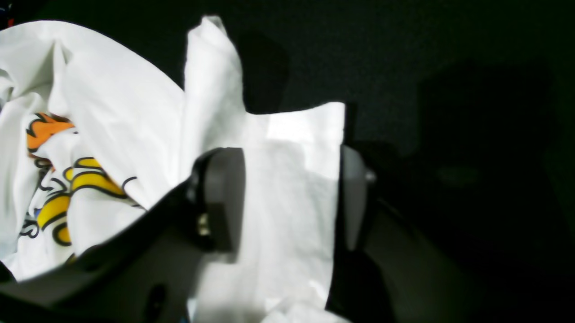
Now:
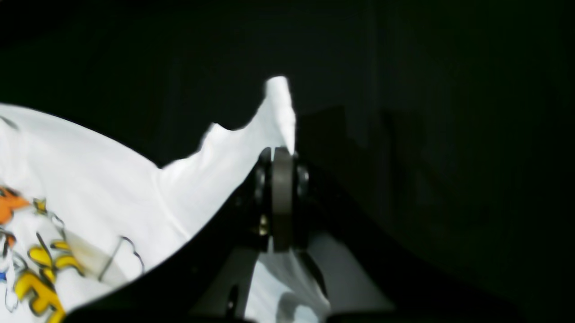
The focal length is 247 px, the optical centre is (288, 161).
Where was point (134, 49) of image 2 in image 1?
out of view
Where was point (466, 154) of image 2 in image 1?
out of view
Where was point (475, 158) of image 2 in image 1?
out of view
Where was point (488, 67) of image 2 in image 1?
out of view
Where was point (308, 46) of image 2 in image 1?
out of view
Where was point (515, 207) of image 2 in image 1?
out of view
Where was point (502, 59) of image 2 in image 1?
out of view
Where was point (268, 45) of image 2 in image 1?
out of view
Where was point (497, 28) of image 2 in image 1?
out of view
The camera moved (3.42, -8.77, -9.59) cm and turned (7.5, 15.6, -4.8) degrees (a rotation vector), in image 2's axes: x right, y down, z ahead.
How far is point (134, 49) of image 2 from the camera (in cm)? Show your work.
In image 1: out of view, so can't triangulate
Estimated depth: about 28.1 cm
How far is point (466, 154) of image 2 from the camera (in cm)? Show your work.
In image 1: out of view, so can't triangulate
Estimated depth: about 20.5 cm
